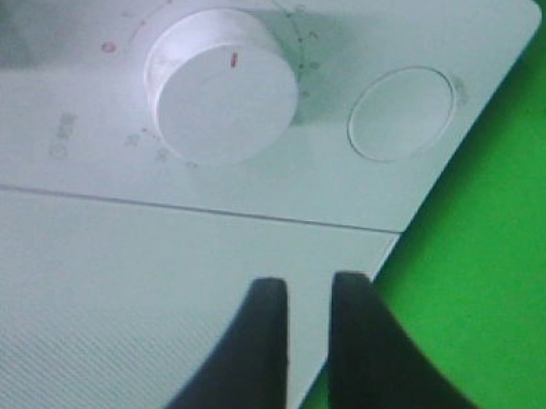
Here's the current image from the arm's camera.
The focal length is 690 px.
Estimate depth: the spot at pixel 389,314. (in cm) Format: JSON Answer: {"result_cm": 10.5}
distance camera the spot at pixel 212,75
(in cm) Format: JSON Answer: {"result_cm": 15.9}
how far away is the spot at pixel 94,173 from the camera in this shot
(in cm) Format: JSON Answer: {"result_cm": 18.8}
